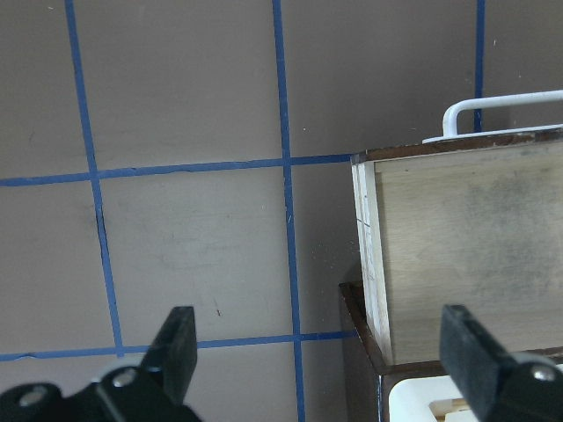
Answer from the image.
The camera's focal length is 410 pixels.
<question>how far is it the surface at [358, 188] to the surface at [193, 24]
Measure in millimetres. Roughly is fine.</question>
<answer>279</answer>
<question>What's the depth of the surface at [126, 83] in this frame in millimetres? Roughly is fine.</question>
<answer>491</answer>
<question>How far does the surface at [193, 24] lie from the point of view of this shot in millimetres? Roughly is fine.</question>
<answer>481</answer>
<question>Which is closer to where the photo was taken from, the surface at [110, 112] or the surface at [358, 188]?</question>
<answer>surface at [358, 188]</answer>
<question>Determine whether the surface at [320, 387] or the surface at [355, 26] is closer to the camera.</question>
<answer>surface at [355, 26]</answer>
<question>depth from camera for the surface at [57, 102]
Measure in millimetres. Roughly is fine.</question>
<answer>492</answer>
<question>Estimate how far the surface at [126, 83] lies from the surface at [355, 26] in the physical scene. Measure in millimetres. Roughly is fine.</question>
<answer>281</answer>
